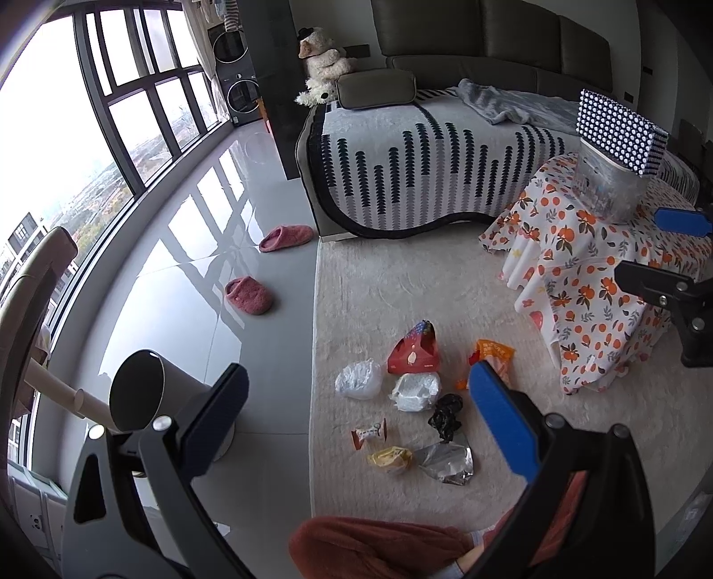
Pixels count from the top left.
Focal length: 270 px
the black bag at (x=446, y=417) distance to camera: 542mm
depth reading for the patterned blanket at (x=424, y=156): 714mm
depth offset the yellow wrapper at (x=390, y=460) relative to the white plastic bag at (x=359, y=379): -136mm
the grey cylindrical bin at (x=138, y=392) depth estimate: 517mm
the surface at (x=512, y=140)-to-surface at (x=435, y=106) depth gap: 128mm
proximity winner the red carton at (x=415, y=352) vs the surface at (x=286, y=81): the red carton at (x=415, y=352)
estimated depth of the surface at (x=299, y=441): 605mm
